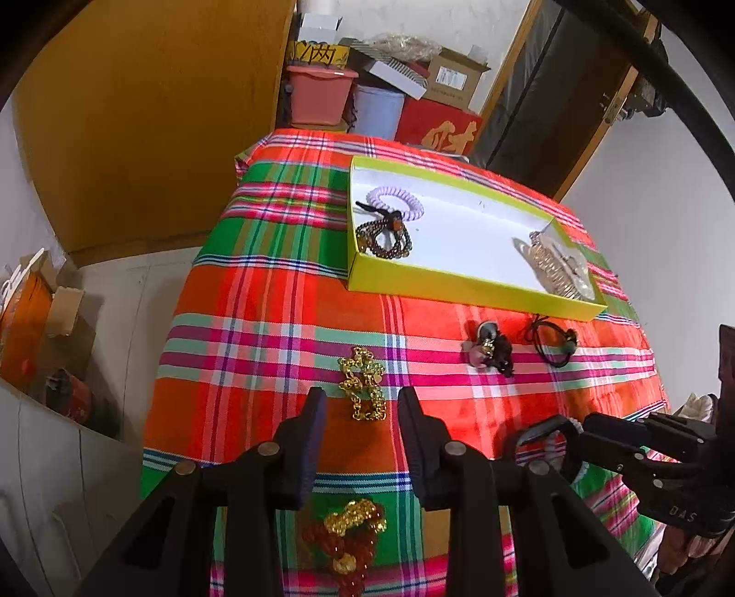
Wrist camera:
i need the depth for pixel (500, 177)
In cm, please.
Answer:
40.4 centimeters
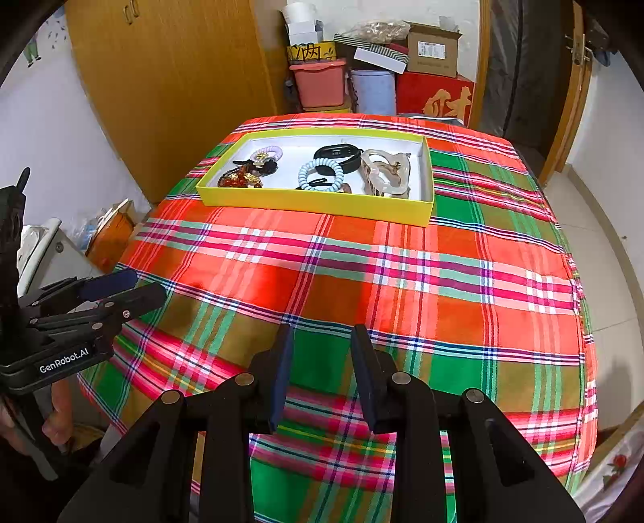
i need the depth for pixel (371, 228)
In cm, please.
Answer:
24.3 centimeters
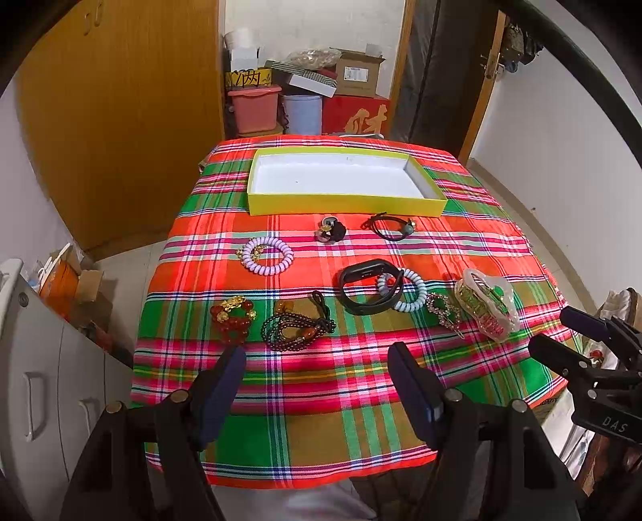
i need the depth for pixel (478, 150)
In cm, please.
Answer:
159.3 centimeters
